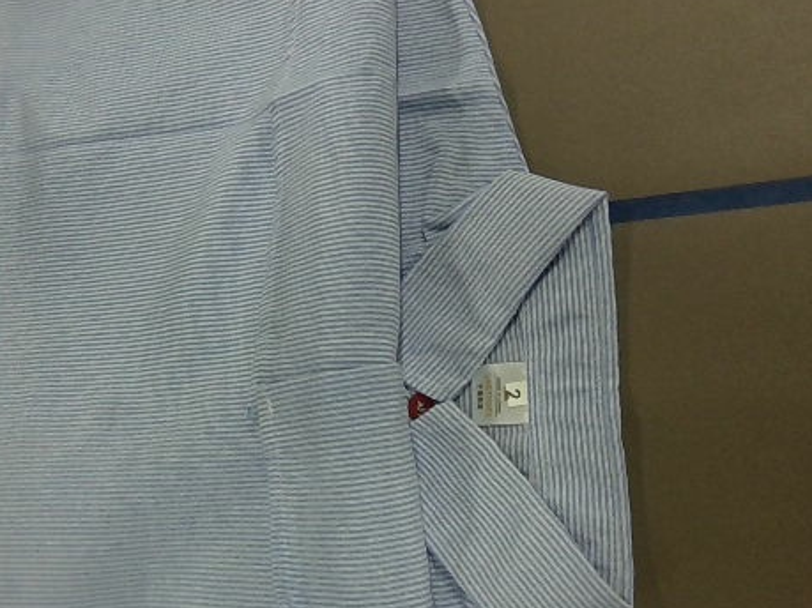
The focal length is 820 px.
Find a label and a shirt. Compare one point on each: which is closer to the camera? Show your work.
Label: pixel (497, 384), depth ≈ 34.2 cm
Shirt: pixel (246, 218), depth ≈ 39.8 cm
Comparison: 34.2 < 39.8
Closer: label
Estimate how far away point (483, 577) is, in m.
0.32
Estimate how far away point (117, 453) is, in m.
0.39
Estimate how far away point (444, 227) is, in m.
0.36
